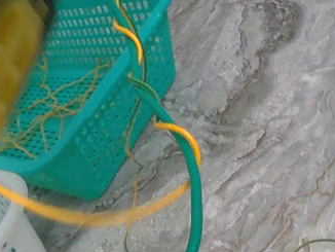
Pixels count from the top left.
Which of pixel (269, 214) and pixel (248, 37) is at the front, depth-wise? Reply in plain English.
Answer: Pixel (269, 214) and pixel (248, 37) differ in depth, and the closer of them is pixel (269, 214).
Which one is closer to the lens, pixel (260, 94) or pixel (80, 153), in this image? Reply in plain English.
Answer: Between pixel (260, 94) and pixel (80, 153), the one that comes first in depth is pixel (80, 153).
Of pixel (28, 113) and pixel (173, 72), which is a longer way from the camera? Reply in plain English.
Answer: Comparing pixel (28, 113) with pixel (173, 72), the object at greater depth is pixel (28, 113).
depth from camera for pixel (261, 64)
Reply in plain English.
Answer: In camera coordinates, pixel (261, 64) has a depth of 45.9 centimetres.
Please compute the straight-line distance between pixel (260, 94) and pixel (269, 214). Reply in plain English.
Answer: A string stretched from pixel (260, 94) to pixel (269, 214) would measure 14.7 centimetres.
